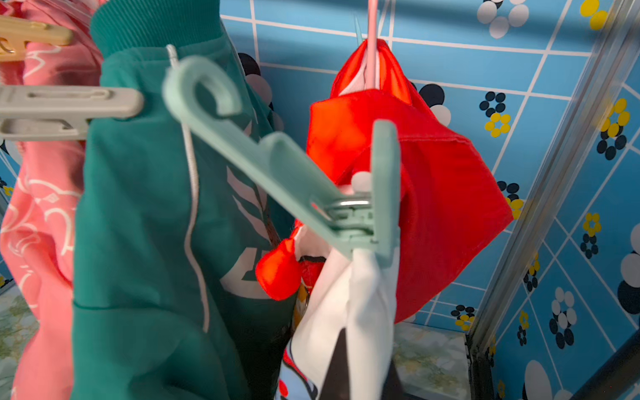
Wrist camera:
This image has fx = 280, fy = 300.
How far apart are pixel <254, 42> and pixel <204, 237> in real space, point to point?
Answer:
351 millimetres.
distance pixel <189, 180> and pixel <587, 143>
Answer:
510 millimetres.
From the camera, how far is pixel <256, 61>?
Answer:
456 millimetres.
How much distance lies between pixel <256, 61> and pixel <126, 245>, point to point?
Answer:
380 millimetres.
